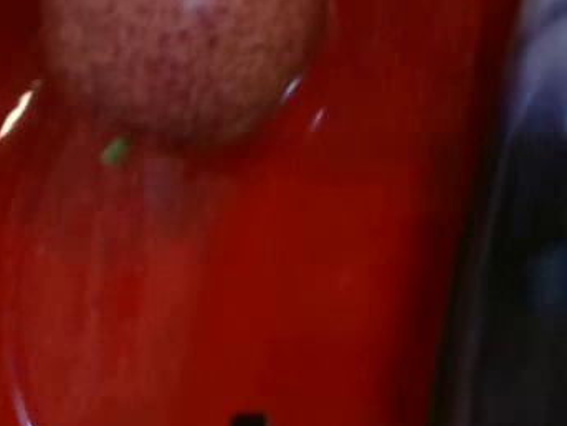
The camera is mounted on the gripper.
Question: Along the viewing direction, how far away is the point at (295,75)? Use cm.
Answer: Around 22 cm

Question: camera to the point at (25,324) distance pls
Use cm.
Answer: Around 26 cm

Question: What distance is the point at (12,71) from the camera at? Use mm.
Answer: Around 254 mm

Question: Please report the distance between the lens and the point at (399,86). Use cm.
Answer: Around 25 cm

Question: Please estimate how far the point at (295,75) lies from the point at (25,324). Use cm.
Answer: Around 10 cm

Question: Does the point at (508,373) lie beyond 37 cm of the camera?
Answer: No

